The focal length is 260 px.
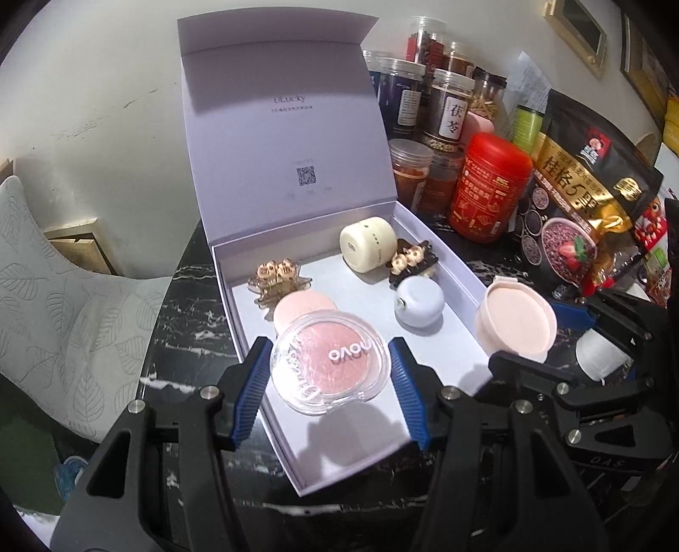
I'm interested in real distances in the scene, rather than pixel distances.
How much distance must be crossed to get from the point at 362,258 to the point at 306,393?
18.1cm

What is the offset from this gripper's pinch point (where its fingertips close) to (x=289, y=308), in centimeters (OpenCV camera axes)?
(-3.2, -0.8, 6.4)

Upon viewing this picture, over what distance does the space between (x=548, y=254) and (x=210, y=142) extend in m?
0.44

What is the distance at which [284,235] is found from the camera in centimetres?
26.4

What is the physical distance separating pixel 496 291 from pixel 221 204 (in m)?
0.24

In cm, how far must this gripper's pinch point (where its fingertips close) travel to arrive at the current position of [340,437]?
10.8

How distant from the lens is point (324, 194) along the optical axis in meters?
0.27

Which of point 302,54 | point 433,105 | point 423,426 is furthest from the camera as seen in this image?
point 433,105

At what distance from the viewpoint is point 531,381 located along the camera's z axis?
94 mm

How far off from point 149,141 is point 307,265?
0.44 meters

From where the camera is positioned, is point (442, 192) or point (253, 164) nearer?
point (253, 164)

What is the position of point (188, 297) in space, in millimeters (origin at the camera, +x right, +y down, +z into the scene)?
(-159, 28, 260)

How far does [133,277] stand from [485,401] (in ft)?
3.01

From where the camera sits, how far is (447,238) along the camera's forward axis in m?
0.36

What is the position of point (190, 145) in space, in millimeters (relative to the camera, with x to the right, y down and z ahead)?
(-135, -123, 203)

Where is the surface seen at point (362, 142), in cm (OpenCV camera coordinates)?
(3.5, -14.8, 27.1)

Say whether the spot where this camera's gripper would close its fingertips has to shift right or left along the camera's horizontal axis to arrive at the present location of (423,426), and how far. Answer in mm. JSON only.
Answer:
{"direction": "right", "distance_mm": 28}

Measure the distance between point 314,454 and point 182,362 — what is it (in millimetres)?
147

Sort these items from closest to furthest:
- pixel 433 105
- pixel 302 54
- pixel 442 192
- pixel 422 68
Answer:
pixel 302 54 < pixel 422 68 < pixel 433 105 < pixel 442 192

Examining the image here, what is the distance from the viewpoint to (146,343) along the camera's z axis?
0.49m

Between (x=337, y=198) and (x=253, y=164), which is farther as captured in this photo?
(x=337, y=198)

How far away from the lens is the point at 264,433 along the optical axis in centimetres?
17.7

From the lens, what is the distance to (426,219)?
37.4 cm

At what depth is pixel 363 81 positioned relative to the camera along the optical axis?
10.08 inches

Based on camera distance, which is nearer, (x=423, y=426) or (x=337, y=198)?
(x=423, y=426)

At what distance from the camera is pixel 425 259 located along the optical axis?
0.845 ft

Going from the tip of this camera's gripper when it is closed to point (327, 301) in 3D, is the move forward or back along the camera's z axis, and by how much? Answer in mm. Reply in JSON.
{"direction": "forward", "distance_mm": 72}
